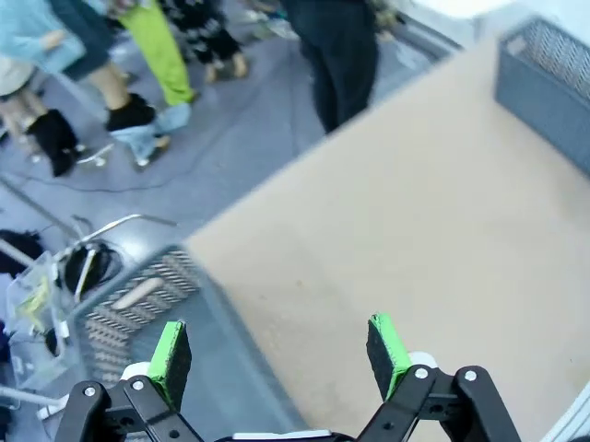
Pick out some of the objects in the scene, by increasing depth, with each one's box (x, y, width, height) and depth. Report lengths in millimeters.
- gray plastic basket: [496, 17, 94, 157], 410 mm
- gray plastic basket: [68, 246, 237, 195], 418 mm
- metal stand: [0, 176, 177, 244], 1284 mm
- clear plastic bin: [6, 252, 71, 138], 1455 mm

